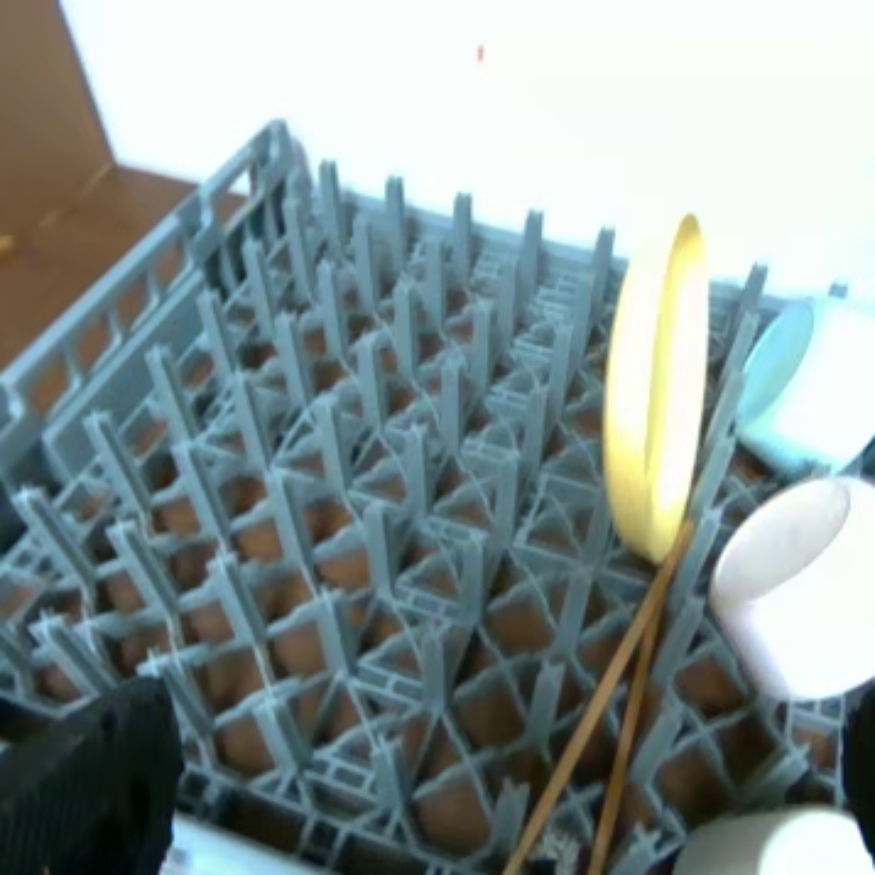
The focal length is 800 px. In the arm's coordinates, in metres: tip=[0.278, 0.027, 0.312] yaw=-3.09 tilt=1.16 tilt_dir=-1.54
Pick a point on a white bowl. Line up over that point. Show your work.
White bowl: pixel (829, 584)
Where the gripper would land: below the picture
Offset right in the picture ≈ 0.150 m
Offset up in the picture ≈ 0.140 m
Picture right, in the arm's axes = (cos(yaw), sin(yaw)) = (cos(-3.09), sin(-3.09)) = (-0.999, -0.052)
Picture up, in the arm's axes = (-sin(yaw), cos(yaw)) = (0.052, -0.999)
Move = offset right × picture right + offset up × picture up = 0.150 × (-0.999, -0.052) + 0.140 × (0.052, -0.999) = (-0.143, -0.148) m
New position = tip + move = (0.278, 0.027) + (-0.143, -0.148) = (0.135, -0.121) m
Length of the move = √((-0.143)² + (-0.148)²) = 0.206 m
Lined up before moving (within 0.02 m)? 0.206 ≥ 0.02, so no
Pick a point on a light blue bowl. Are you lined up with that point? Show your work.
Light blue bowl: pixel (770, 368)
Where the gripper would land: below the picture
Offset right in the picture ≈ 0.166 m
Offset up in the picture ≈ 0.303 m
Picture right, in the arm's axes = (cos(yaw), sin(yaw)) = (cos(-3.09), sin(-3.09)) = (-0.999, -0.052)
Picture up, in the arm's axes = (-sin(yaw), cos(yaw)) = (0.052, -0.999)
Move = offset right × picture right + offset up × picture up = 0.166 × (-0.999, -0.052) + 0.303 × (0.052, -0.999) = (-0.150, -0.311) m
New position = tip + move = (0.278, 0.027) + (-0.150, -0.311) = (0.128, -0.284) m
Length of the move = √((-0.150)² + (-0.311)²) = 0.345 m
Lined up (within 0.02 m)? 0.345 ≥ 0.02, so no
